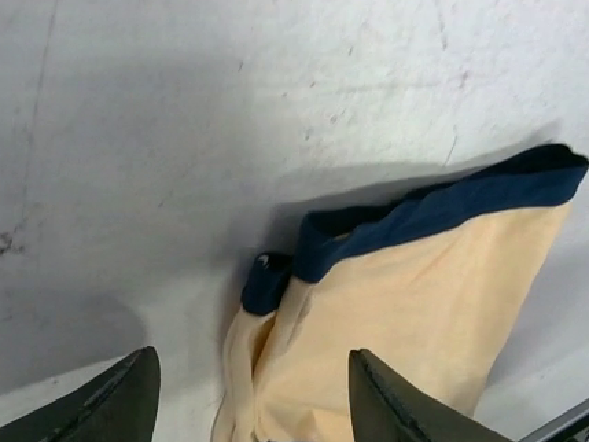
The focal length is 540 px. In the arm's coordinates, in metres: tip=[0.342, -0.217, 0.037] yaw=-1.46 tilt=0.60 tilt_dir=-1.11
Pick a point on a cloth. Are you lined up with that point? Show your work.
Cloth: pixel (420, 279)
Going straight down, the gripper lands at: (215, 309)
Offset right in the picture ~ 0.083 m
Offset up in the picture ~ -0.019 m, ignoring height (the point only appears above the landing spot because of the viewpoint)
Picture right, in the arm's axes = (cos(yaw), sin(yaw)) = (cos(-1.46), sin(-1.46)) = (0.111, -0.994)
Picture up, in the arm's axes = (-sin(yaw), cos(yaw)) = (0.994, 0.111)
Move = offset right * picture right + offset up * picture up = 0.083 * (0.111, -0.994) + (-0.019) * (0.994, 0.111) = (-0.010, -0.085) m
Goal = tip + move = (0.342, -0.217) + (-0.010, -0.085) = (0.332, -0.302) m
Length of the move = sqrt((-0.010)**2 + (-0.085)**2) = 0.086 m
Lined up (within 0.02 m)? 0.086 >= 0.02, so no
